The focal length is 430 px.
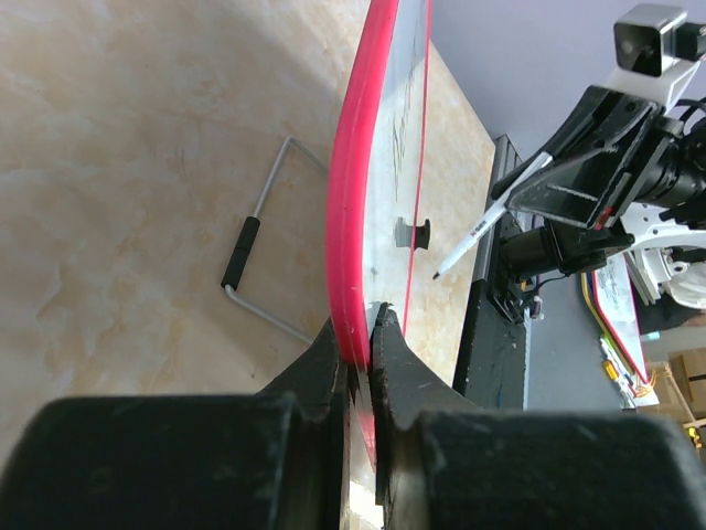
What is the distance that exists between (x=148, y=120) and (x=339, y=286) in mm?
225

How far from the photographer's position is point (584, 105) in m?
0.337

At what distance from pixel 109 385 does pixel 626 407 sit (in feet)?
3.250

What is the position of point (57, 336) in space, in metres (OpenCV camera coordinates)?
(-0.135, 0.032, 0.191)

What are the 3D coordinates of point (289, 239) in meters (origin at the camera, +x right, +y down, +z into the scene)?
(-0.050, -0.019, 0.314)

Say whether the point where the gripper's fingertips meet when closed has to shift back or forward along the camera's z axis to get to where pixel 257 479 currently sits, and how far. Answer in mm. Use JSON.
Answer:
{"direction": "back", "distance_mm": 115}

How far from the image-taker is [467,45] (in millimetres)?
712

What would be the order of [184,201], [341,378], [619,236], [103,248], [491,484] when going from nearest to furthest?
[491,484], [341,378], [103,248], [184,201], [619,236]

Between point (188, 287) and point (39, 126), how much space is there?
107mm

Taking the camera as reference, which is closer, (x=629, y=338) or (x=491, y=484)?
(x=491, y=484)

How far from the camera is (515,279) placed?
59.1cm

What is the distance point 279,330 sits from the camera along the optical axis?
0.285 m

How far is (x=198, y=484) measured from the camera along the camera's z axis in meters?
0.031

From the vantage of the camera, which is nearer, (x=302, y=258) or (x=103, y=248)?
(x=103, y=248)

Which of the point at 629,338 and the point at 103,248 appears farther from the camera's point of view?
the point at 629,338

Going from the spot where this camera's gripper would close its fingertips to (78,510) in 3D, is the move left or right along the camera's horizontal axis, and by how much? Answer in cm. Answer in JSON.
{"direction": "left", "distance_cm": 2.0}

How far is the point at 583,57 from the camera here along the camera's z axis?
0.675 meters

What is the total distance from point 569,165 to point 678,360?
392.9cm

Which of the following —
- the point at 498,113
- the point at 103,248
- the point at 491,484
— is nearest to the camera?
the point at 491,484

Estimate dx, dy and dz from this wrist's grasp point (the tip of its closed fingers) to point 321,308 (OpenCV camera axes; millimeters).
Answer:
(-28, 13, 170)

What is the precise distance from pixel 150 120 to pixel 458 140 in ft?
1.531

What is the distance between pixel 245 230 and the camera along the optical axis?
283 millimetres

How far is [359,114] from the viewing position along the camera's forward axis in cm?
8.3

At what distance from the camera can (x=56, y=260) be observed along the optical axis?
0.654 ft

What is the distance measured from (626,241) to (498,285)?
15.3cm

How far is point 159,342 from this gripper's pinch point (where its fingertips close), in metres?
0.131

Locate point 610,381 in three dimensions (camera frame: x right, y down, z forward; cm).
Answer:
(50.7, 23.3, 85.9)
